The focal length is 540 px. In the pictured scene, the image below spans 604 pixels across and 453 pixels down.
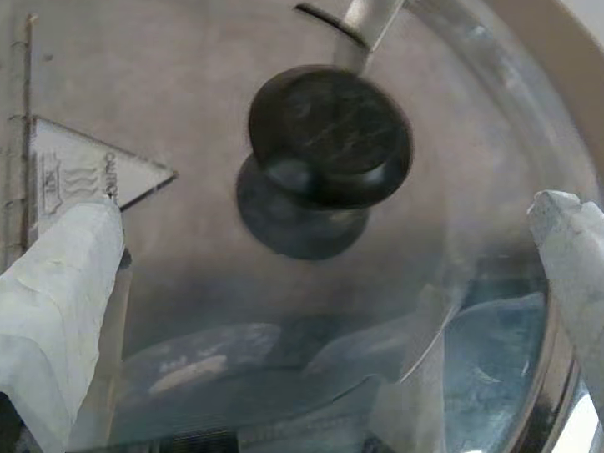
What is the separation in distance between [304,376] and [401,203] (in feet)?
0.206

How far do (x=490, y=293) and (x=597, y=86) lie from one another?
0.098m

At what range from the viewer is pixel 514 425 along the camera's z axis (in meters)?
0.143

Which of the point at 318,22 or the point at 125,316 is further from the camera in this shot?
the point at 318,22

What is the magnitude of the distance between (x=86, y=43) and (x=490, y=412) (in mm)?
162

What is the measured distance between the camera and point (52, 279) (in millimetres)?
76

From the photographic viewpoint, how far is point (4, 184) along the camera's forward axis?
0.147 m

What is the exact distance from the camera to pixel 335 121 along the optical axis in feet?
0.461

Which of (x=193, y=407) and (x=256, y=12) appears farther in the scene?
(x=256, y=12)

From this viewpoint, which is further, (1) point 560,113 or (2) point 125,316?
(1) point 560,113

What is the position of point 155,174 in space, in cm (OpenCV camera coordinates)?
(-4.3, -1.5, 15.8)

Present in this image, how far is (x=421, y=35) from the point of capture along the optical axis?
0.203 meters

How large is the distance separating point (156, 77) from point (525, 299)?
13.3 cm

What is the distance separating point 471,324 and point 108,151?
11.7 centimetres

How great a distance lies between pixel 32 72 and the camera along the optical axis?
0.533 feet

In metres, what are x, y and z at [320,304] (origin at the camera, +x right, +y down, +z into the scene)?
(0.005, 0.022, 0.152)

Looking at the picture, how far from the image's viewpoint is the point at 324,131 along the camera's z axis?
0.139 m

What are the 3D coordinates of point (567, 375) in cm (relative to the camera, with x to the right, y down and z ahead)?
(7.3, 4.1, 15.0)

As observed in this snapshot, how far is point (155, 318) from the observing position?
5.57 inches

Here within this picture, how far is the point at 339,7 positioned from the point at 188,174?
88 millimetres

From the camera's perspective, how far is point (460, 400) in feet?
0.478
